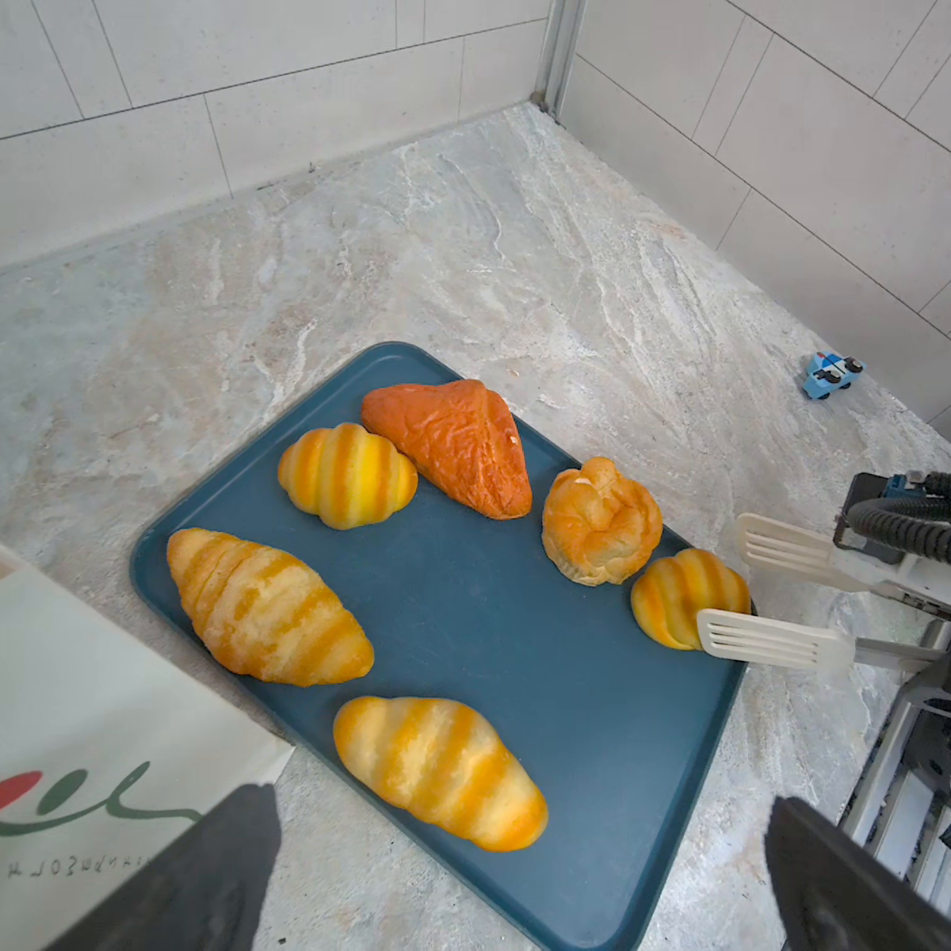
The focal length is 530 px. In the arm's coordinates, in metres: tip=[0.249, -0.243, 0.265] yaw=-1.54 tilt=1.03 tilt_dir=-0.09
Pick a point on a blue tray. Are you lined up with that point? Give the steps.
Blue tray: at (506, 658)
Spot straight below the gripper: (429, 846)
Error right in the picture ≈ 0.042 m
Error up in the picture ≈ 0.102 m
Picture right, in the arm's axes = (cos(yaw), sin(yaw)) = (cos(-1.54), sin(-1.54)) = (0.031, -1.000)
Picture up, in the arm's axes = (-sin(yaw), cos(yaw)) = (1.000, 0.031)
Move = error right · picture right + error up · picture up = 0.042 · (0.031, -1.000) + 0.102 · (1.000, 0.031) = (0.103, -0.039) m
New position = tip + move = (0.249, -0.243) + (0.103, -0.039) = (0.352, -0.282) m
Distance to move = √(0.103² + (-0.039)²) = 0.110 m
Lined up (within 0.02 m)? 0.110 ≥ 0.02, so no
